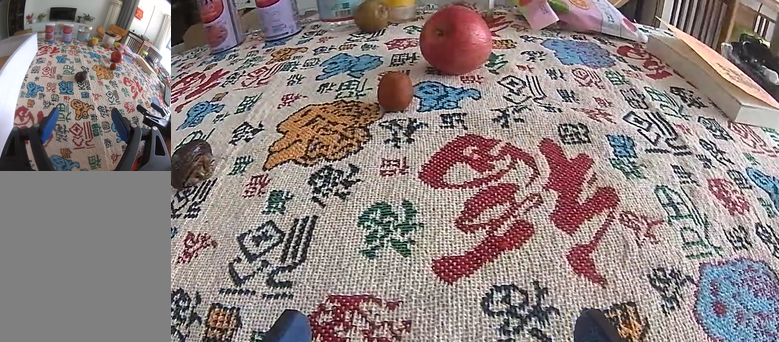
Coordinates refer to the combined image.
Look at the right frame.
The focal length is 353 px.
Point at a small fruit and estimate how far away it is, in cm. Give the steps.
Position in the image: (393, 90)
Edges: (377, 91), (413, 91)
Size in pixels = 413 - 377 = 36 px
Physical size ≈ 2.8 cm
Distance = focal length * physical size / size in pixels = 353 * 2.8 / 36 = 27.5 cm
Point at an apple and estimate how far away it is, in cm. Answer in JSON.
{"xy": [455, 40], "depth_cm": 28.1}
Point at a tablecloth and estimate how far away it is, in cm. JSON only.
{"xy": [492, 223], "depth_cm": 18.9}
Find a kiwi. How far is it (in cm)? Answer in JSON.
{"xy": [371, 14], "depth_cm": 41.0}
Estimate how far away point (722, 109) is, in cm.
29.0
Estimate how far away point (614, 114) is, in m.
0.262
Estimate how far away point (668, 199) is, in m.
0.200
